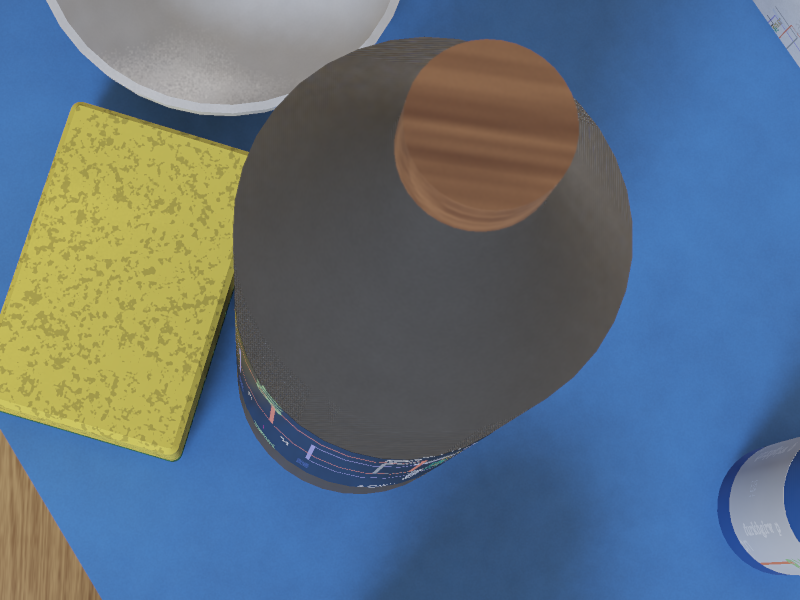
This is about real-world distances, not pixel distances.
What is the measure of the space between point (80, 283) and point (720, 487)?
0.795 feet

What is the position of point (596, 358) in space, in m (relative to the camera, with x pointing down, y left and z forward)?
(0.022, -0.073, 0.576)

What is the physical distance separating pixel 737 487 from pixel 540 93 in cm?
31.8

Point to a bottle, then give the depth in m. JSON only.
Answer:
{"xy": [420, 257], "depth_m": 0.288}

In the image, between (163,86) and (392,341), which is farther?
(163,86)

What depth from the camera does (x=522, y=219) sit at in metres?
0.28

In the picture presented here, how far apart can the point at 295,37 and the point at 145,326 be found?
12.9 cm

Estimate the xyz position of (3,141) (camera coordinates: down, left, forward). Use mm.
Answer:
(-58, 145, 569)

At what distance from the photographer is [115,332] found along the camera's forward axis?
1.726ft

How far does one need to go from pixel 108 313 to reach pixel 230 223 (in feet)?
0.17

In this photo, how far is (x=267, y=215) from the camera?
0.32 m

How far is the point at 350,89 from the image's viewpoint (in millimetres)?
316

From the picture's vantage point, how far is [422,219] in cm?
27.8

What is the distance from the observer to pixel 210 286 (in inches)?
20.95

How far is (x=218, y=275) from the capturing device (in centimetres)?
53.3

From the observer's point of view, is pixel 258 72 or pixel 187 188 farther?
pixel 258 72

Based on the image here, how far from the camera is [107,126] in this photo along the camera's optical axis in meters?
0.54

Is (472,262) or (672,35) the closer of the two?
(472,262)
